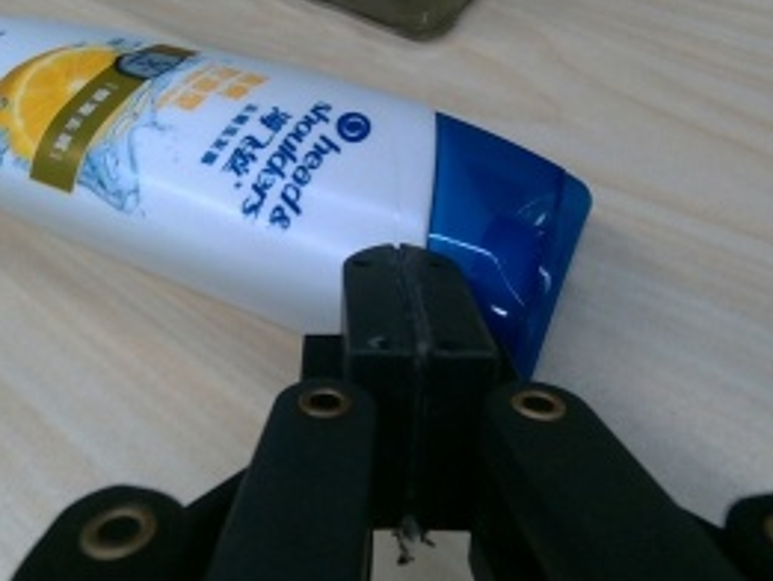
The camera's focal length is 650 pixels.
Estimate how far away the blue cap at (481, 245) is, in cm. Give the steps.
Actual size ≈ 2.1 cm
Opposite edges: (430, 228), (564, 273)
Apparent size = √((564 − 430)² + (273 − 228)²) = 141 px
Depth = focal length × actual size ÷ apparent size = 650 × 2.1 ÷ 141 = 9.7 cm
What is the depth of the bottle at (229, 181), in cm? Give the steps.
Actual size ≈ 5.1 cm
Opposite edges: (197, 287), (265, 63)
Apparent size = √((265 − 197)² + (287 − 63)²) = 234 px
Depth = focal length × actual size ÷ apparent size = 650 × 5.1 ÷ 234 = 14.2 cm
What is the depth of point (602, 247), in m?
0.143
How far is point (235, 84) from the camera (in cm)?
13.8
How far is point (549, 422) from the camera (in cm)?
6.7
